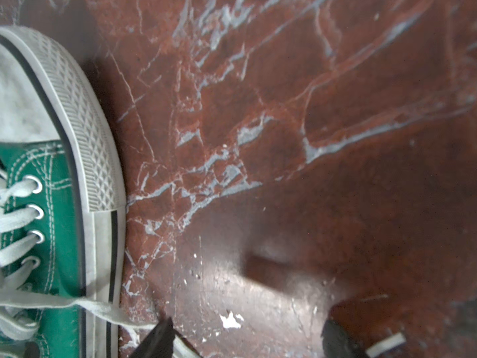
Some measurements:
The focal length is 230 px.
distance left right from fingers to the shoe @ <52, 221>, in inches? For the shoe @ <52, 221>: 4 in left.
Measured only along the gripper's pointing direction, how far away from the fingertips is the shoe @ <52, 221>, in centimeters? 5 cm along the approach axis.
